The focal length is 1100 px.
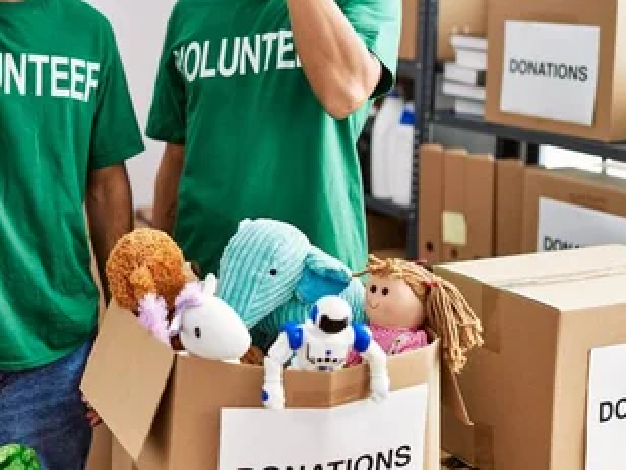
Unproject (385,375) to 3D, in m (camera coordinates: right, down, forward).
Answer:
(0.08, 0.15, 1.20)

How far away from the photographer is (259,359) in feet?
4.23

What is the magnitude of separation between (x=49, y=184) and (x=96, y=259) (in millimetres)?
254

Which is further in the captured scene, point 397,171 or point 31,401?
point 397,171

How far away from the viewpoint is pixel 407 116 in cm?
344

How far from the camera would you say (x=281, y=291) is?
130 centimetres

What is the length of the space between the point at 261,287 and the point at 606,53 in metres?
1.40

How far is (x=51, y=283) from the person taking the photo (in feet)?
5.38

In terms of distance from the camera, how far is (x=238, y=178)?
1659mm

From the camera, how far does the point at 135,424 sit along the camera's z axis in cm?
121

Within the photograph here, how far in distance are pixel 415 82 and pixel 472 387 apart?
1.78 meters

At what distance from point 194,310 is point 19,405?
0.58 m

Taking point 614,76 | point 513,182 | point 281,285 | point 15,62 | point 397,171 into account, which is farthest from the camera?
point 397,171

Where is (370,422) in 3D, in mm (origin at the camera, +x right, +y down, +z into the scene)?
(62, 205, 1234)

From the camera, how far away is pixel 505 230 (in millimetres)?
2902

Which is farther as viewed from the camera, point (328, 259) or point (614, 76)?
point (614, 76)

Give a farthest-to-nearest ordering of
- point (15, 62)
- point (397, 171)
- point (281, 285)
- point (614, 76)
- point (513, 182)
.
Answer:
point (397, 171) → point (513, 182) → point (614, 76) → point (15, 62) → point (281, 285)

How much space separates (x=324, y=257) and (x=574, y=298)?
0.36 m

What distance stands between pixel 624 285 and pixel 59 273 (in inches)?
31.8

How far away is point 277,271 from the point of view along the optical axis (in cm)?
130

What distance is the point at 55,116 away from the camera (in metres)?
1.61

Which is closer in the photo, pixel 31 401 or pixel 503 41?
pixel 31 401

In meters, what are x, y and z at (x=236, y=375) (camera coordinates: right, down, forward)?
(-0.08, 0.15, 1.17)
